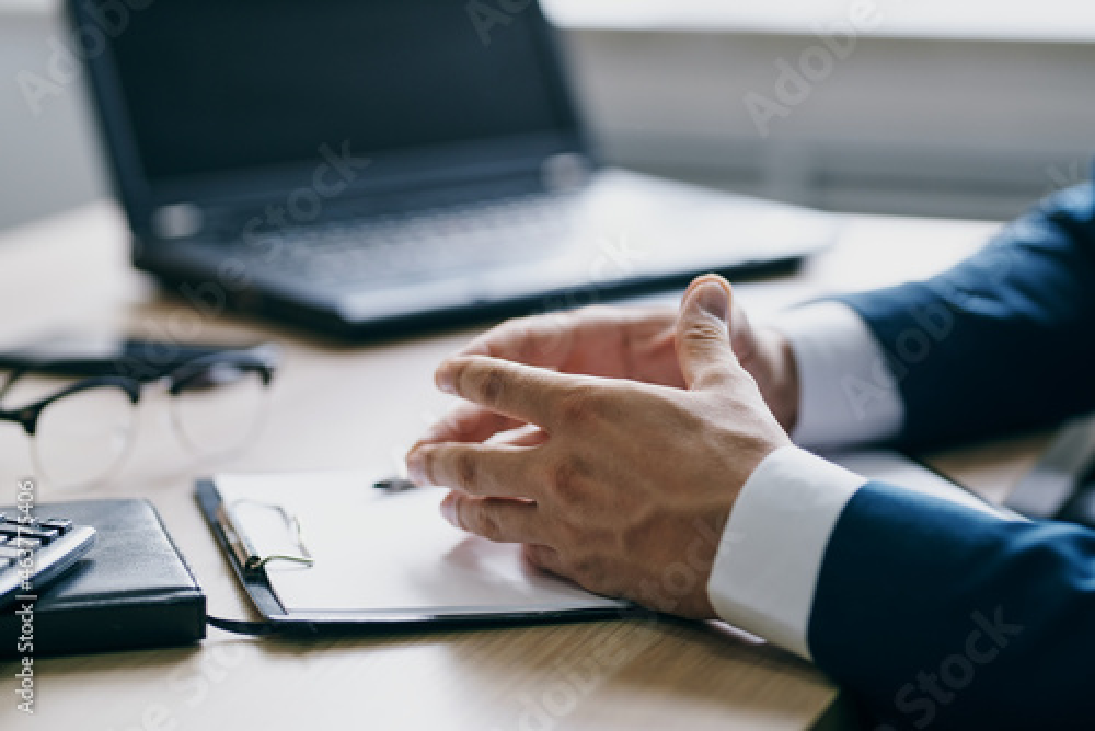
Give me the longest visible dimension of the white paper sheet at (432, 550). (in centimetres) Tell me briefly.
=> It's about 31.7cm long.
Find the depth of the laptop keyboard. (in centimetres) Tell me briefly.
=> Approximately 129.0cm.
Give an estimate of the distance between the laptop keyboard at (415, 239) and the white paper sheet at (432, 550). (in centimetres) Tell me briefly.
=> ~44.0cm
